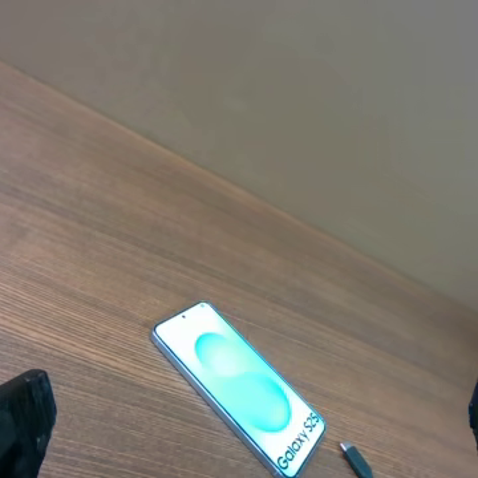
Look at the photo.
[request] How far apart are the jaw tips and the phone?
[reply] About 23.5cm.
